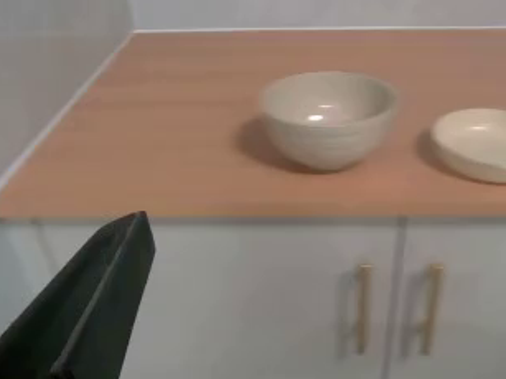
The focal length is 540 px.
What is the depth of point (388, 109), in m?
0.567
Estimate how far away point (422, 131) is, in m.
0.640
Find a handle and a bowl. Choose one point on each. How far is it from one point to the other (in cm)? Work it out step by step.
Handle: at (434, 267), depth ≈ 57.7 cm
Bowl: at (328, 109), depth ≈ 60.8 cm
Gap across the image ≈ 21.1 cm
Depth gap = 60.8 - 57.7 = 3.1 cm
Straight-line distance = sqrt(gap across the image^2 + depth gap^2) = sqrt(21.1^2 + 3.1^2) = 21.3 cm
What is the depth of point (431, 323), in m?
0.629
